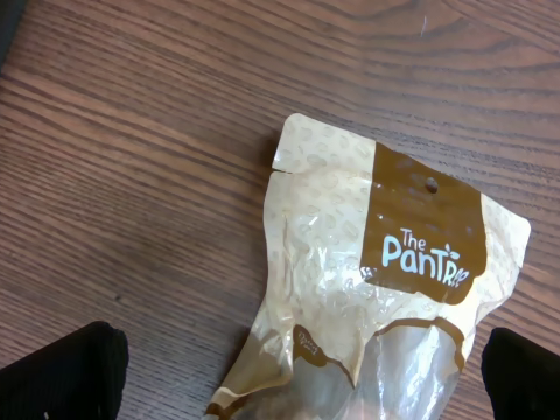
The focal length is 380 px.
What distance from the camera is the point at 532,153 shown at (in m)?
0.208

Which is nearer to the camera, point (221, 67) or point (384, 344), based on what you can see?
point (384, 344)

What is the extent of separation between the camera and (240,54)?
212mm

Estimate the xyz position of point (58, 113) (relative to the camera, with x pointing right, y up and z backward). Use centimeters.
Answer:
(-12.1, 5.3, -21.3)

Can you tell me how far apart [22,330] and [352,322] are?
7.08 inches

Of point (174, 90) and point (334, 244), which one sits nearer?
point (334, 244)

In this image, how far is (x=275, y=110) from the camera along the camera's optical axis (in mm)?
211

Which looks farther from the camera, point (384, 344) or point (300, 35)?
point (300, 35)

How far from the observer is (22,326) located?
0.212m

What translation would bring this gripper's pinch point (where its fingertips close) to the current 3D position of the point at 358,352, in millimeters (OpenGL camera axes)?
(29, -26, -61)

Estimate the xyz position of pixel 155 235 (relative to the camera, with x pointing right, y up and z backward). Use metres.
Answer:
(-0.068, -0.014, -0.211)

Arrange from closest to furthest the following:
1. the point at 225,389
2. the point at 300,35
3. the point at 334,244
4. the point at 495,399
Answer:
the point at 495,399 → the point at 334,244 → the point at 225,389 → the point at 300,35

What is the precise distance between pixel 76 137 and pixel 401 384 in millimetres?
210

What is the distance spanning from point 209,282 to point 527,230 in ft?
0.594

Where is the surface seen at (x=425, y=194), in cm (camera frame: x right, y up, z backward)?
(6.7, 0.7, -17.2)

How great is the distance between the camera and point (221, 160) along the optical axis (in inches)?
8.30

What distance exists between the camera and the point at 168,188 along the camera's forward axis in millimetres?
211

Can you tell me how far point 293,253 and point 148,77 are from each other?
0.132 meters

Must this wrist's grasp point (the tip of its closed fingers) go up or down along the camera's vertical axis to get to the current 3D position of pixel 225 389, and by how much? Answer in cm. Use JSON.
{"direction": "down", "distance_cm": 5.6}

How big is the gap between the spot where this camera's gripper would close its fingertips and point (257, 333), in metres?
0.120

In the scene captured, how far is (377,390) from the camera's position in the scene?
167 millimetres

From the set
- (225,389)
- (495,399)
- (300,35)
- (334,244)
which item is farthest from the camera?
(300,35)

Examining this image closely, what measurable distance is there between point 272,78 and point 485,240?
0.461ft

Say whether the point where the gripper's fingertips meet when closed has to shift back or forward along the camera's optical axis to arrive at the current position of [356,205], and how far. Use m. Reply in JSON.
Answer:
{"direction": "forward", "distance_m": 0.064}

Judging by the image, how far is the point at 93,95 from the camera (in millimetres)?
213

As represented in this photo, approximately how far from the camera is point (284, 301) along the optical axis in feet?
0.569

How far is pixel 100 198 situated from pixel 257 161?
0.088 meters
